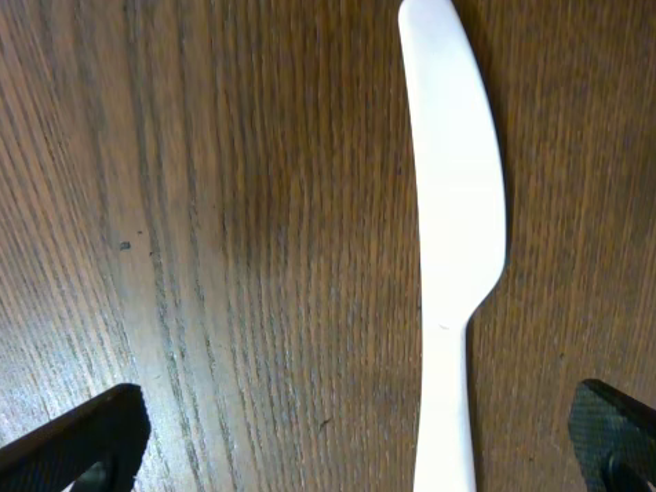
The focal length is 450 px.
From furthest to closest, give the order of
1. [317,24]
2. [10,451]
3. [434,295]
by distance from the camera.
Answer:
[434,295] > [317,24] > [10,451]

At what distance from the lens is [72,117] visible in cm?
10.6

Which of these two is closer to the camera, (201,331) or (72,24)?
(72,24)

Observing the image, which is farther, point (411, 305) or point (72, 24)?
point (411, 305)

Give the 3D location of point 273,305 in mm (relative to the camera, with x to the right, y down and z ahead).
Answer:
(-15, 16, 124)

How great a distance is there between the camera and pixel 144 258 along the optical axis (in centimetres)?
11.9

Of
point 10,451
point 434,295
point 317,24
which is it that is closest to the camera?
point 10,451

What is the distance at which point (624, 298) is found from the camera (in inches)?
4.91

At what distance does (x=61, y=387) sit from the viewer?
13.3 centimetres

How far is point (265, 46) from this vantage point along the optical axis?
101mm

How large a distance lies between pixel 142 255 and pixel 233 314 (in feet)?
0.09

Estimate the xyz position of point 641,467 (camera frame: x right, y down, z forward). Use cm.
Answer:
(5.2, 3.7, 6.9)

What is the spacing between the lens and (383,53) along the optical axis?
0.332ft

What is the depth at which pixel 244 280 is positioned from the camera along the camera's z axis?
0.12m

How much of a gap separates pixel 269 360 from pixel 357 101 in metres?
0.07

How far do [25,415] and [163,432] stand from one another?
0.128ft

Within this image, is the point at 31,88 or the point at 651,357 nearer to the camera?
the point at 31,88

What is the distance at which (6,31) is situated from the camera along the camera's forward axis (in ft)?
0.33

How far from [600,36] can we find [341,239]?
0.259 ft

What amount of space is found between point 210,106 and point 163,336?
0.06 meters

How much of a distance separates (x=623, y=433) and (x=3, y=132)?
142mm

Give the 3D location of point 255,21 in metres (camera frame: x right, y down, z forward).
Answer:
(-0.016, -0.049, 0.099)

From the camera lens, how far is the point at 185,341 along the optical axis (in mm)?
128
